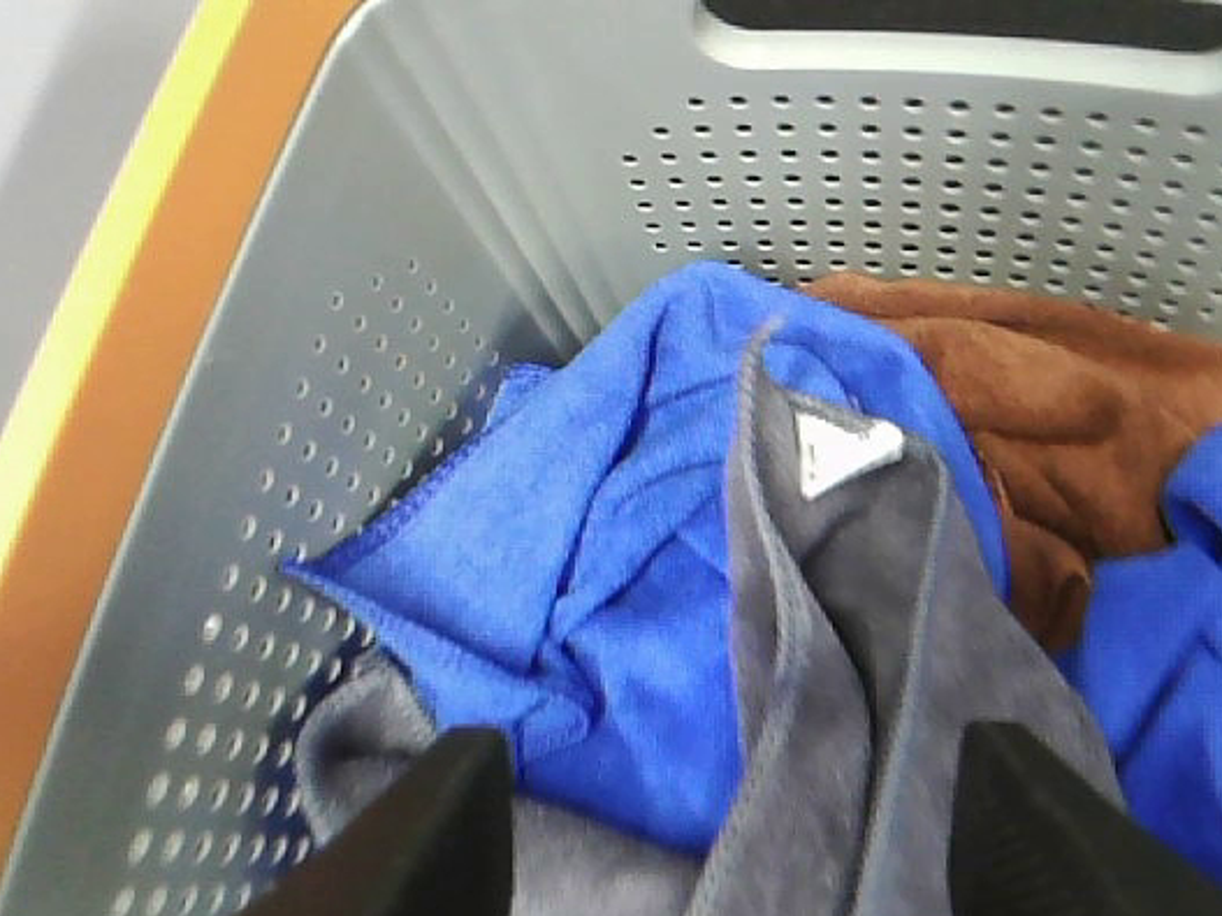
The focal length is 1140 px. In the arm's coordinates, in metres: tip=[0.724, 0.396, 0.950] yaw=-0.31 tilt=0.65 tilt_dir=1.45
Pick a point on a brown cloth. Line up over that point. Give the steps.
Brown cloth: at (1079, 418)
Where the gripper would land: (790, 816)
Error right in the image ≈ 0.075 m
Error up in the image ≈ 0.107 m
Image right, in the arm's axes = (cos(yaw), sin(yaw)) = (cos(-0.31), sin(-0.31)) = (0.952, -0.305)
Image up, in the arm's axes = (-sin(yaw), cos(yaw)) = (0.305, 0.952)
Move = error right × image right + error up × image up = 0.075 × (0.952, -0.305) + 0.107 × (0.305, 0.952) = (0.104, 0.079) m
Goal = tip + move = (0.724, 0.396) + (0.104, 0.079) = (0.828, 0.475) m
Distance to move = √(0.104² + 0.079²) = 0.131 m
Already lined up (within 0.02 m)? 0.131 ≥ 0.02, so no
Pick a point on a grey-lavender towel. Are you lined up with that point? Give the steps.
Grey-lavender towel: at (824, 766)
Where the gripper would land: (790, 816)
Error right in the image ≈ 0.007 m
Error up in the image ≈ 0.010 m
Image right, in the arm's axes = (cos(yaw), sin(yaw)) = (cos(-0.31), sin(-0.31)) = (0.952, -0.305)
Image up, in the arm's axes = (-sin(yaw), cos(yaw)) = (0.305, 0.952)
Move = error right × image right + error up × image up = 0.007 × (0.952, -0.305) + 0.010 × (0.305, 0.952) = (0.010, 0.007) m
Goal = tip + move = (0.724, 0.396) + (0.010, 0.007) = (0.734, 0.403) m
Distance to move = √(0.010² + 0.007²) = 0.012 m
Lined up (within 0.02 m)? 0.012 < 0.02, so yes
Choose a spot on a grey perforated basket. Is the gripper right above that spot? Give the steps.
Grey perforated basket: at (455, 209)
Where the gripper would land: (790, 816)
Error right in the image ≈ -0.081 m
Error up in the image ≈ 0.142 m
Image right, in the arm's axes = (cos(yaw), sin(yaw)) = (cos(-0.31), sin(-0.31)) = (0.952, -0.305)
Image up, in the arm's axes = (-sin(yaw), cos(yaw)) = (0.305, 0.952)
Move = error right × image right + error up × image up = -0.081 × (0.952, -0.305) + 0.142 × (0.305, 0.952) = (-0.034, 0.160) m
Goal = tip + move = (0.724, 0.396) + (-0.034, 0.160) = (0.690, 0.556) m
Distance to move = √((-0.034)² + 0.160²) = 0.164 m
Lined up (within 0.02 m)? 0.164 ≥ 0.02, so no
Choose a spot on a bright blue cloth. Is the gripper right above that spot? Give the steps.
Bright blue cloth: at (617, 532)
Where the gripper would land: (790, 816)
Error right in the image ≈ -0.043 m
Error up in the image ≈ 0.067 m
Image right, in the arm's axes = (cos(yaw), sin(yaw)) = (cos(-0.31), sin(-0.31)) = (0.952, -0.305)
Image up, in the arm's axes = (-sin(yaw), cos(yaw)) = (0.305, 0.952)
Move = error right × image right + error up × image up = -0.043 × (0.952, -0.305) + 0.067 × (0.305, 0.952) = (-0.021, 0.077) m
Goal = tip + move = (0.724, 0.396) + (-0.021, 0.077) = (0.703, 0.473) m
Distance to move = √((-0.021)² + 0.077²) = 0.080 m
Lined up (within 0.02 m)? 0.080 ≥ 0.02, so no
